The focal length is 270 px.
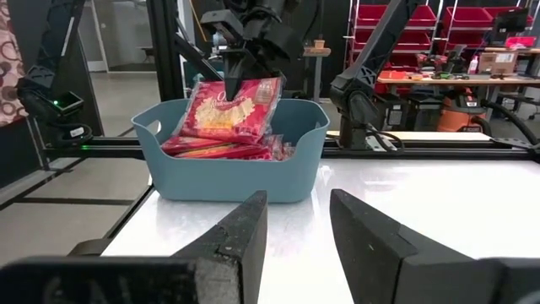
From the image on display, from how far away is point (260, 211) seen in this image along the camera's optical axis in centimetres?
8.4

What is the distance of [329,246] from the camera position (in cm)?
31.4

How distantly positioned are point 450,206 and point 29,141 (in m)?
2.749

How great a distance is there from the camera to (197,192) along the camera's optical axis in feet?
1.241

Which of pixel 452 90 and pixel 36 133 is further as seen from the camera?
pixel 452 90

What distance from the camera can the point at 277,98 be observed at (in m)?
0.398

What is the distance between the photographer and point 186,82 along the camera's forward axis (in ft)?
1.687

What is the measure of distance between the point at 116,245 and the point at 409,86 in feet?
10.256

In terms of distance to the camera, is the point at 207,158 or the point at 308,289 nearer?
the point at 308,289

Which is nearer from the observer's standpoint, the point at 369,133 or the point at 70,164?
the point at 369,133

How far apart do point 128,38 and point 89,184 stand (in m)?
3.062

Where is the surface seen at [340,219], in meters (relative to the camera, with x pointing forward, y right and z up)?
(0.092, 0.023, -0.022)

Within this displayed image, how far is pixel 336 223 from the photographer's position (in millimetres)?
97

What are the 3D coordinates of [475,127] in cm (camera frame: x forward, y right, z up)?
(249.2, 188.0, 23.3)

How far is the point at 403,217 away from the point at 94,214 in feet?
6.166

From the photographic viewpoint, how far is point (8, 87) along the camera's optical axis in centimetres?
185.2

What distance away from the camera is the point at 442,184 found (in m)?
0.440

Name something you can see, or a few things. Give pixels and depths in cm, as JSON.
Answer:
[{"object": "basket", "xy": [232, 172], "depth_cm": 35.7}, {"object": "upright bag", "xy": [228, 106], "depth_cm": 40.7}]
